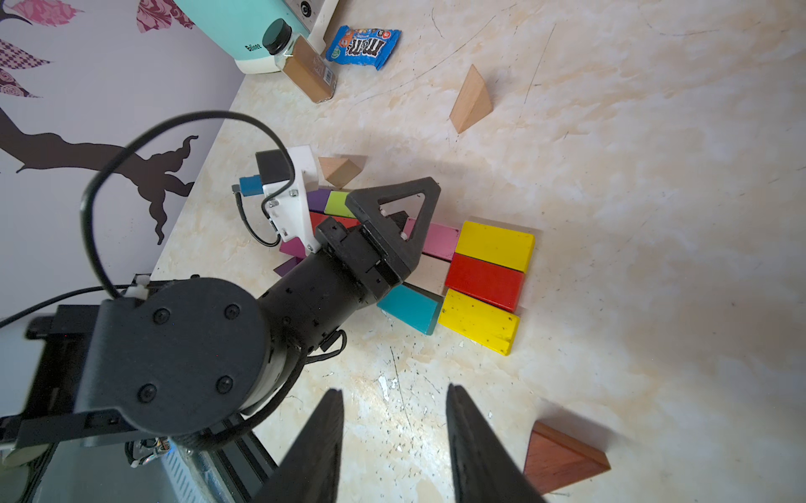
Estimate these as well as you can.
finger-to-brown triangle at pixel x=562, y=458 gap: 0.154 meters.
